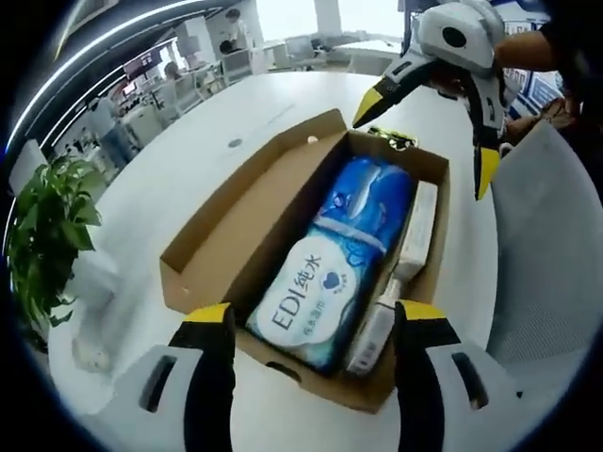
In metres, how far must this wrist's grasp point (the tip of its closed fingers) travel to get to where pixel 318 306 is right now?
0.045

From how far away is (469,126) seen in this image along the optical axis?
1.381ft

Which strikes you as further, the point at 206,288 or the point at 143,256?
the point at 143,256

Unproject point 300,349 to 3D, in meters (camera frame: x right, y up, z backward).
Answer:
(-0.009, -0.114, -0.147)

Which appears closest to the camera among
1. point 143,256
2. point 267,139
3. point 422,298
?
point 422,298

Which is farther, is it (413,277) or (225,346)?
(413,277)

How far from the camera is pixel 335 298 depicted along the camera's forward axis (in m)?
0.162

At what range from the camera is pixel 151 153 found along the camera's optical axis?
1.824 ft

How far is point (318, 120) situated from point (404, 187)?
16.7cm

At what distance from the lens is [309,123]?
304mm

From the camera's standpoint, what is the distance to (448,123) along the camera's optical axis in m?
0.428

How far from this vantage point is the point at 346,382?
13.9 centimetres

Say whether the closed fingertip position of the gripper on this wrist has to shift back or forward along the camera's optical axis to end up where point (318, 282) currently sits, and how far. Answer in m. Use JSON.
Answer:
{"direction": "forward", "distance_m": 0.047}

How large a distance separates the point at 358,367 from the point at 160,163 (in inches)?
27.39

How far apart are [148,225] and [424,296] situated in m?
0.497

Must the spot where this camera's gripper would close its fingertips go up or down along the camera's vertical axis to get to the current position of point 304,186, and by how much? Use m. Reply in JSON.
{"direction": "up", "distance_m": 0.085}

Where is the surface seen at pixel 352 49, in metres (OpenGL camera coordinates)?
(0.471, 1.860, -1.571)

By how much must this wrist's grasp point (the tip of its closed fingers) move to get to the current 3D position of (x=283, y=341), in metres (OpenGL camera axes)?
(-0.021, -0.056, -0.025)

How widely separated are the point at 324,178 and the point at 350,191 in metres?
0.037

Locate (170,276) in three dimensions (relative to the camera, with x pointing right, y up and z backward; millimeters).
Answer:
(-172, -71, -194)

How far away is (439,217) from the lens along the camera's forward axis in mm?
192

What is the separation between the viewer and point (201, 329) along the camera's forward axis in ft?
0.240

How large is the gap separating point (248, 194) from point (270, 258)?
6.31 inches

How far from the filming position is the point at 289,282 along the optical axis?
176 millimetres

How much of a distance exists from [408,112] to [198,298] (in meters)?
0.628

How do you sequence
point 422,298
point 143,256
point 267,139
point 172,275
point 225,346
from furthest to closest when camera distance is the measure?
point 267,139 > point 143,256 > point 172,275 > point 422,298 > point 225,346
